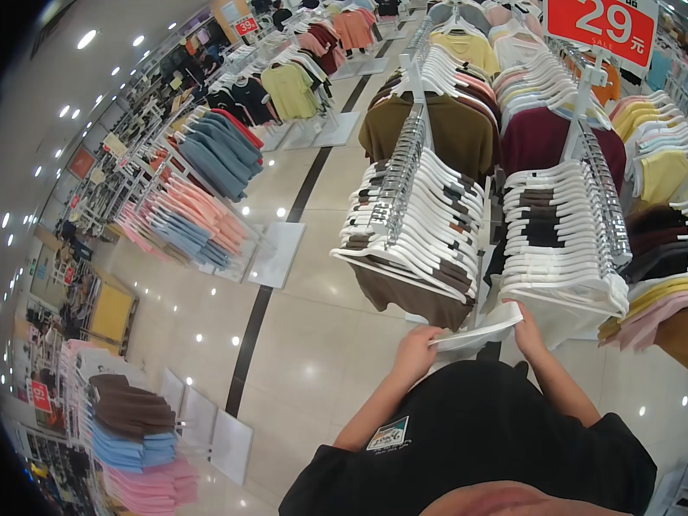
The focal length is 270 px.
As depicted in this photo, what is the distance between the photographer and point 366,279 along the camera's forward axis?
2.794 feet

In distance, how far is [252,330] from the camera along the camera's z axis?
2.20 m

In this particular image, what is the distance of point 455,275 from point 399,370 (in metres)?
0.25

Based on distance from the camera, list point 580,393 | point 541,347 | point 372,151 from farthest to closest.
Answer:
1. point 372,151
2. point 541,347
3. point 580,393

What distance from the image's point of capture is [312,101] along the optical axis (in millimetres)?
2118

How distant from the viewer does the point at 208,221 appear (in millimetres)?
1418

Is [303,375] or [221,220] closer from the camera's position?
[221,220]

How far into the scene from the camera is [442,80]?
0.59 metres

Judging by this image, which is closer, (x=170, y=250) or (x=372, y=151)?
(x=372, y=151)

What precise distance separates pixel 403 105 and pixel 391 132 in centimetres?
11.3

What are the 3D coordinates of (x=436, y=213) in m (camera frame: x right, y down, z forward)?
(0.217, -0.106, 0.594)

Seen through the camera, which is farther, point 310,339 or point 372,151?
point 310,339

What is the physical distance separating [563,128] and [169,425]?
2.32 meters

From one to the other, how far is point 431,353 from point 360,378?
128.2 centimetres

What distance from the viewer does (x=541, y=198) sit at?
52.1 cm

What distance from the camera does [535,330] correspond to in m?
0.42

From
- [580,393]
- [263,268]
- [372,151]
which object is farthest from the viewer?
[263,268]

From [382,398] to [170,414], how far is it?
1548 mm

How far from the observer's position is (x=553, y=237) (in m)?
0.47

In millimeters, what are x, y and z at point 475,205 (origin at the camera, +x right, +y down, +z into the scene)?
(348, -141, 636)

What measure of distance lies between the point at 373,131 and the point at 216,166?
1167 millimetres

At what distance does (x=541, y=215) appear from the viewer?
0.51 m

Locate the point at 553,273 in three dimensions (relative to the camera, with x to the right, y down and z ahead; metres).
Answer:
(0.448, 0.034, 0.439)
